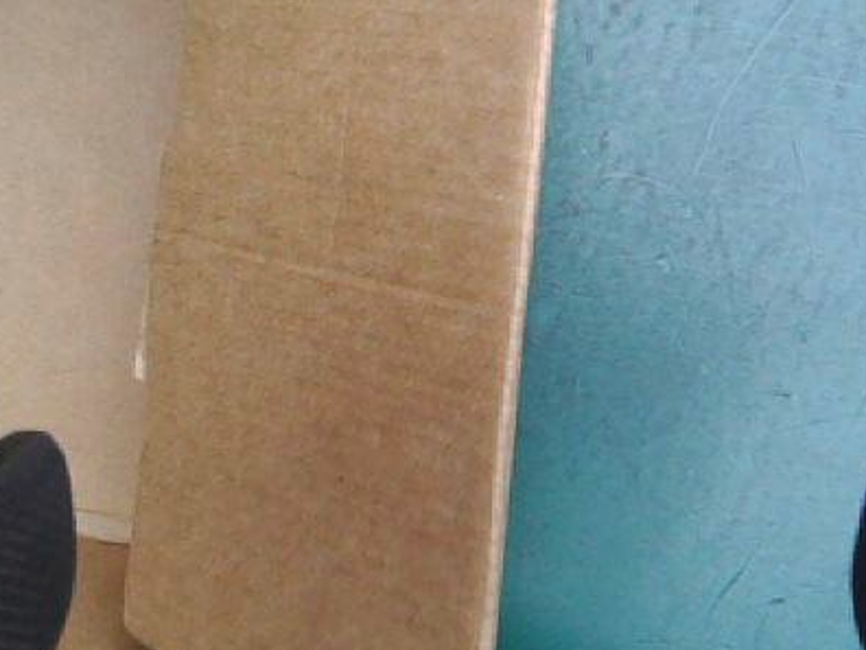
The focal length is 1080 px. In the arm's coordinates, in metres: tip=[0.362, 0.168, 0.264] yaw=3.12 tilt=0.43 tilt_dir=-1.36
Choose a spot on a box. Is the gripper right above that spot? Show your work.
Box: pixel (246, 95)
Spot straight below the gripper: (495, 445)
Offset right in the image: about -0.052 m
Offset up in the image: about 0.063 m
Image right, in the arm's axes = (cos(yaw), sin(yaw)) = (cos(3.12), sin(3.12)) = (-1.000, 0.022)
Image up, in the arm's axes = (-sin(yaw), cos(yaw)) = (-0.022, -1.000)
Move = offset right * image right + offset up * image up = -0.052 * (-1.000, 0.022) + 0.063 * (-0.022, -1.000) = (0.051, -0.064) m
New position = tip + move = (0.362, 0.168) + (0.051, -0.064) = (0.413, 0.104) m
Distance to move = sqrt(0.051^2 + (-0.064)^2) = 0.082 m
Lined up (within 0.02 m)? 0.082 >= 0.02, so no
